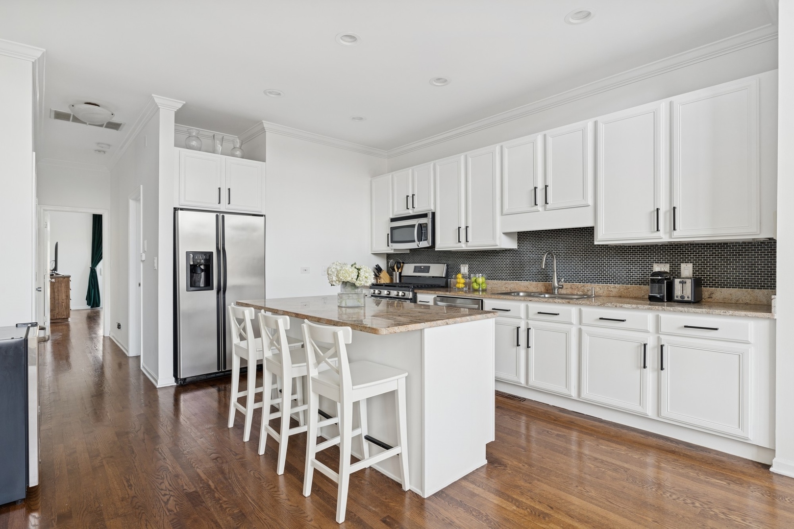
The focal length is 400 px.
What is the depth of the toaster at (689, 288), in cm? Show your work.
Endpoints: (673, 290), (702, 290)
Actual span ≈ 21.9 cm
Apparent span = 702 - 673 = 29 px
Depth = focal length · actual span / apparent span = 400 · 21.9 / 29 = 302.1 cm
